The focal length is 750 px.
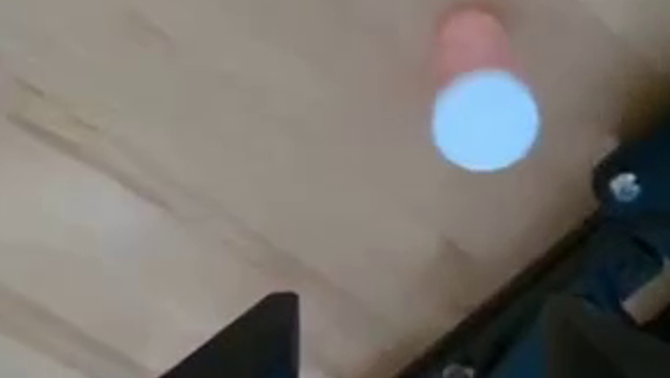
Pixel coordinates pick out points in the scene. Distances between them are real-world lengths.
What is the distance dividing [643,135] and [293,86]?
0.392 feet

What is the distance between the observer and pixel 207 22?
246mm

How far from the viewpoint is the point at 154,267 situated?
305 millimetres

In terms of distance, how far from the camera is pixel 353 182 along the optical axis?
0.895 ft

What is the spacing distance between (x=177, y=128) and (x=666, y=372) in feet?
0.713

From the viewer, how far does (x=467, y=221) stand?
27.7 cm

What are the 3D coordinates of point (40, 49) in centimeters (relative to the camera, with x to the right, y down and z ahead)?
(-10.0, -4.8, 25.8)

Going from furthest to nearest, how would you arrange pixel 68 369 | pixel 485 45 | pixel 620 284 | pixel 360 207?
pixel 68 369
pixel 360 207
pixel 620 284
pixel 485 45

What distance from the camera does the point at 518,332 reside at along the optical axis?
274mm

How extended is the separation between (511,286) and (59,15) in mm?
190

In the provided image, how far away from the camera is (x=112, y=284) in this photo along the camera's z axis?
1.025 feet

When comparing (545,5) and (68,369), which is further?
(68,369)

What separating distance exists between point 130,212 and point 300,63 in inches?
3.68

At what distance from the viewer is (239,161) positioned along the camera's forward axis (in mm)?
273

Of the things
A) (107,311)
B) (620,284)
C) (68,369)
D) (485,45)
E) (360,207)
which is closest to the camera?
(485,45)

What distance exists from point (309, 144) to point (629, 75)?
0.110 metres

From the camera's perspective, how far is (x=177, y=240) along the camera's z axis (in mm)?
297

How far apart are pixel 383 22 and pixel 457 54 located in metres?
0.030

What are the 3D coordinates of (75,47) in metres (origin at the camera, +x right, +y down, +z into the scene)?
(-0.088, -0.048, 0.256)

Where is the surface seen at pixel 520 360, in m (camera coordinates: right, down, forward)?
(0.067, 0.061, 0.266)

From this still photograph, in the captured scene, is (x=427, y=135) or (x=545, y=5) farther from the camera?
(x=427, y=135)

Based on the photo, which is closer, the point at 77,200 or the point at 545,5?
the point at 545,5

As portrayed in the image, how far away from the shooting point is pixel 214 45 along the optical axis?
0.821 feet
